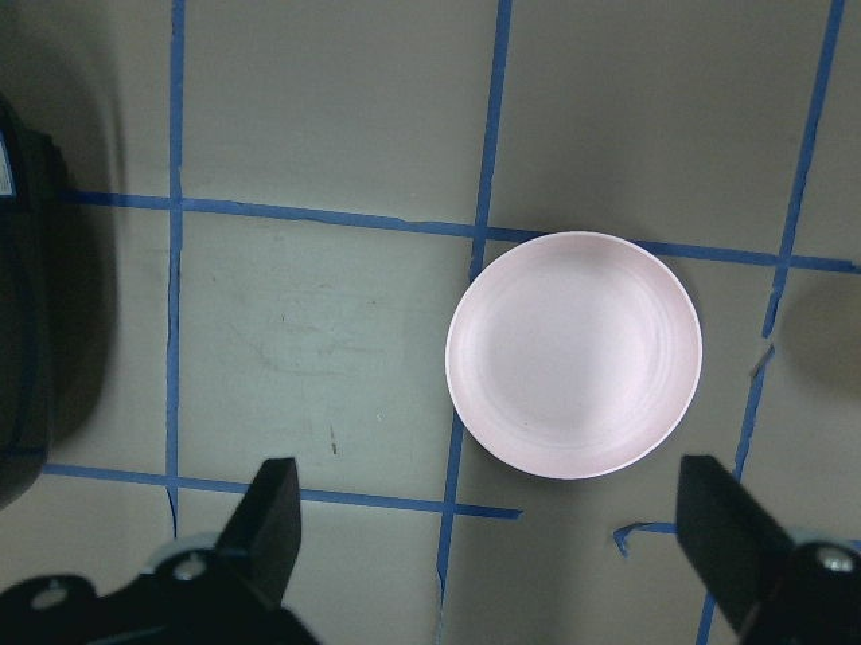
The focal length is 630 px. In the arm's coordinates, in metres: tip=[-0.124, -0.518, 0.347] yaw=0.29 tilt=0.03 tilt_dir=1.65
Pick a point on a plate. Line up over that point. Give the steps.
Plate: at (575, 341)
Where the gripper would land: (464, 296)
Offset right in the image ~ 0.089 m
Offset up in the image ~ -0.041 m
Image right, in the arm's axes = (cos(yaw), sin(yaw)) = (cos(0.29), sin(0.29)) = (0.958, 0.286)
Image up, in the arm's axes = (-sin(yaw), cos(yaw)) = (-0.286, 0.958)
Move = offset right * image right + offset up * image up = 0.089 * (0.958, 0.286) + (-0.041) * (-0.286, 0.958) = (0.097, -0.014) m
Goal = tip + move = (-0.124, -0.518) + (0.097, -0.014) = (-0.027, -0.532) m
Distance to move = sqrt(0.097**2 + (-0.014)**2) = 0.098 m
Lined up already (within 0.02 m)? 0.098 >= 0.02, so no
